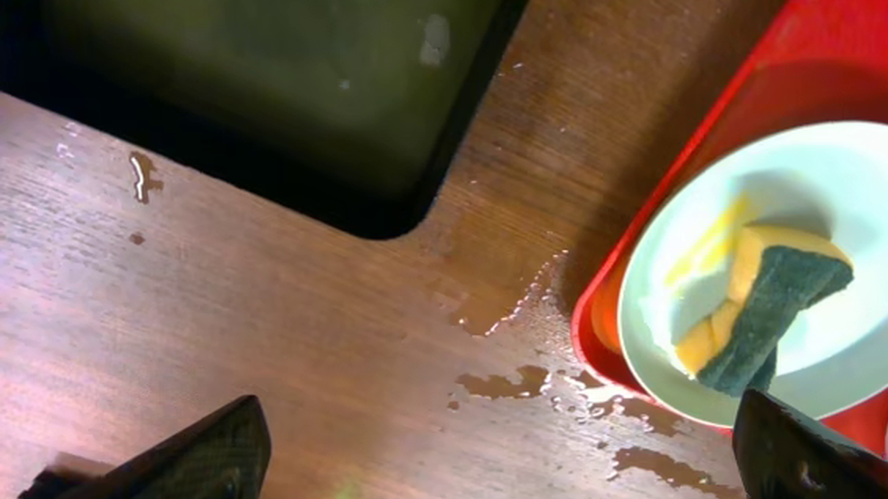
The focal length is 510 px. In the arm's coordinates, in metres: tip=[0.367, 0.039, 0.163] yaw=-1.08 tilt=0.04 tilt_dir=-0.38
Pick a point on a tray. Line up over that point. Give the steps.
Tray: at (879, 49)
Going straight down, the gripper lands at: (494, 162)
Offset right in the picture ~ 0.176 m
Offset up in the picture ~ 0.056 m
Picture right, in the arm's axes = (cos(yaw), sin(yaw)) = (cos(-1.08), sin(-1.08)) = (0.471, -0.882)
Picture up, in the arm's axes = (-sin(yaw), cos(yaw)) = (0.882, 0.471)
Move = offset right * picture right + offset up * picture up = 0.176 * (0.471, -0.882) + 0.056 * (0.882, 0.471) = (0.132, -0.129) m
Goal = tip + move = (0.367, 0.039) + (0.132, -0.129) = (0.499, -0.090) m
Distance to move = sqrt(0.132**2 + (-0.129)**2) = 0.185 m
Lined up to begin with (within 0.02 m)? 0.185 >= 0.02, so no
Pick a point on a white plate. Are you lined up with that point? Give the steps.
White plate: at (855, 181)
Going straight down, the gripper lands at: (494, 162)
Offset right in the picture ~ 0.183 m
Offset up in the picture ~ -0.007 m
Picture right, in the arm's axes = (cos(yaw), sin(yaw)) = (cos(-1.08), sin(-1.08)) = (0.471, -0.882)
Picture up, in the arm's axes = (-sin(yaw), cos(yaw)) = (0.882, 0.471)
Move = offset right * picture right + offset up * picture up = 0.183 * (0.471, -0.882) + (-0.007) * (0.882, 0.471) = (0.080, -0.165) m
Goal = tip + move = (0.367, 0.039) + (0.080, -0.165) = (0.447, -0.126) m
Distance to move = sqrt(0.080**2 + (-0.165)**2) = 0.183 m
Lined up (within 0.02 m)? 0.183 >= 0.02, so no
